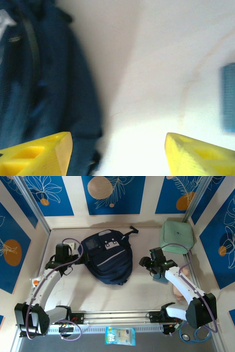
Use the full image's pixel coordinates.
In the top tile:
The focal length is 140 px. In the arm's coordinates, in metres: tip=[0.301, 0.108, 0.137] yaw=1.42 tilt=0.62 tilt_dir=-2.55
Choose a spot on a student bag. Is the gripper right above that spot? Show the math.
Student bag: pixel (37, 81)
Spot straight below the gripper: (156, 110)
Error right in the image ≈ -0.142 m
Error up in the image ≈ 0.041 m
Image right, in the arm's axes = (cos(yaw), sin(yaw)) = (cos(1.42), sin(1.42)) = (0.150, 0.989)
Image up, in the arm's axes = (-sin(yaw), cos(yaw)) = (-0.989, 0.150)
Move = error right × image right + error up × image up = -0.142 × (0.150, 0.989) + 0.041 × (-0.989, 0.150) = (-0.062, -0.134) m
Target = tip + move = (0.301, 0.108) + (-0.062, -0.134) = (0.239, -0.026) m
Length of the move = √((-0.062)² + (-0.134)²) = 0.148 m
Lined up (within 0.02 m)? 0.148 ≥ 0.02, so no
